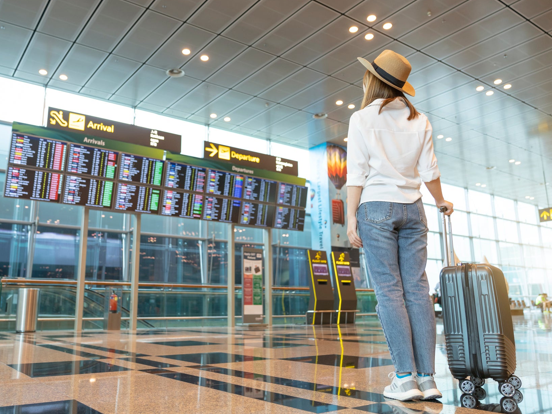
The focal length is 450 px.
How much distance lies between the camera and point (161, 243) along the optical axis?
45.9ft

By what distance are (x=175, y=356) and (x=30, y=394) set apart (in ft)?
5.99

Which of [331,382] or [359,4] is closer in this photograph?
[331,382]

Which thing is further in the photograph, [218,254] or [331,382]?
[218,254]

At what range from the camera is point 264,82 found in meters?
11.5

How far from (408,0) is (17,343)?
27.2 feet

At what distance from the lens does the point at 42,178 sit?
24.9ft

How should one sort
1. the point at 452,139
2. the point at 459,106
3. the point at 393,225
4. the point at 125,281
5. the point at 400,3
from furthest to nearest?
the point at 452,139, the point at 459,106, the point at 125,281, the point at 400,3, the point at 393,225

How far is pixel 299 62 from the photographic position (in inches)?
418

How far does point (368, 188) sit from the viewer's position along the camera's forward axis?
218 cm

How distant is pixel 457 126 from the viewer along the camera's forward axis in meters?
14.3

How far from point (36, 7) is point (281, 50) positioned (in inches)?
195

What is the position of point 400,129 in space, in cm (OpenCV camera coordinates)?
(60, -38, 225)

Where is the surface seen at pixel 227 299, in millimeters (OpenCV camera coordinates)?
(-1186, 2251, 11024)

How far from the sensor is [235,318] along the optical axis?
35.3 ft

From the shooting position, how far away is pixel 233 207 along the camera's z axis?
10359 millimetres

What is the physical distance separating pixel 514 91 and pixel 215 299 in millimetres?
9359

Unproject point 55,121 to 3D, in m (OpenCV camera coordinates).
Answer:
(-3.99, -1.54, 8.01)

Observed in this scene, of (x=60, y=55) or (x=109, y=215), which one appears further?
(x=109, y=215)

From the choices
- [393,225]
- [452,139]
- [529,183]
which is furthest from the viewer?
[529,183]

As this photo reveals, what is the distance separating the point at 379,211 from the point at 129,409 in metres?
1.34

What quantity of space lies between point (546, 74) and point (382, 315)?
1168 cm

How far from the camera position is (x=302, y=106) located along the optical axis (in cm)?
1303
